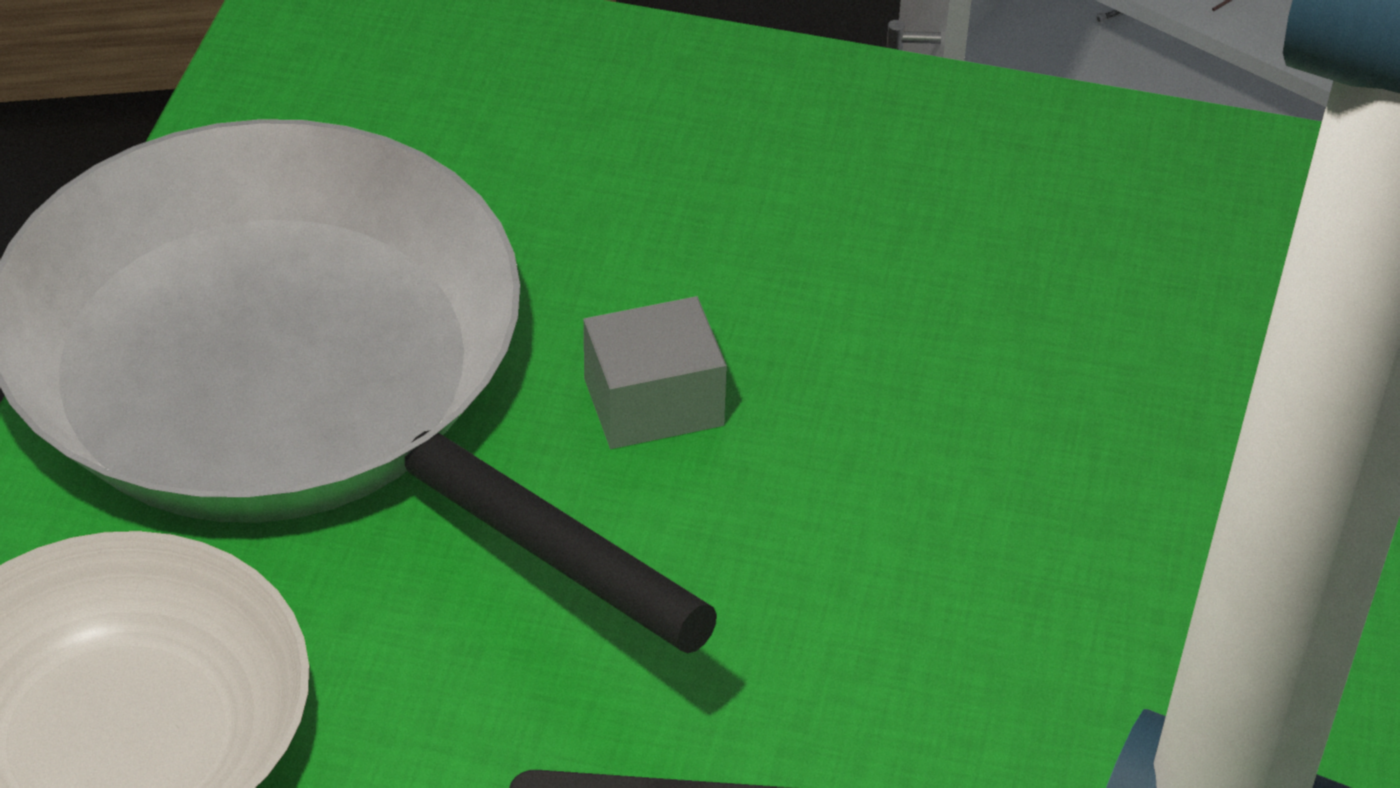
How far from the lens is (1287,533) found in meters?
0.80

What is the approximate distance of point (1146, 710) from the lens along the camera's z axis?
36.39 inches

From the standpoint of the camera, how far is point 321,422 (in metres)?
1.28

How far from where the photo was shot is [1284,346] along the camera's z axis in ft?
2.52

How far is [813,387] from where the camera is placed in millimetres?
1307

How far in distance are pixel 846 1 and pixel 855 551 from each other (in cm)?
152.4

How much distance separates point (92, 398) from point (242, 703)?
0.20 meters

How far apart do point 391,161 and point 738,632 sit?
0.30 metres

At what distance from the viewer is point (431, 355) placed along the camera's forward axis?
1.31 m

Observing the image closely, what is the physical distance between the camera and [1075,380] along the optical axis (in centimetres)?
131.3

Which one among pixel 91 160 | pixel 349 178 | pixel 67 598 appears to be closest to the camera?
pixel 67 598

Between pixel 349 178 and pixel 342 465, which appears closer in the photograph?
pixel 342 465

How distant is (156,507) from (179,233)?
0.17m

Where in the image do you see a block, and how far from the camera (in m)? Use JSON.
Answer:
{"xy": [654, 372], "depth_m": 1.254}

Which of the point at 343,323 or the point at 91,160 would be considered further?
the point at 91,160

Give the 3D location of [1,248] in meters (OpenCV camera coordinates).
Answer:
(-0.605, -0.126, 2.445)

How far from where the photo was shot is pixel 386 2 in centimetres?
148.9

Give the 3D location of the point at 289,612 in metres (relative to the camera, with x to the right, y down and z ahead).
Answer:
(-0.169, 0.090, 1.165)
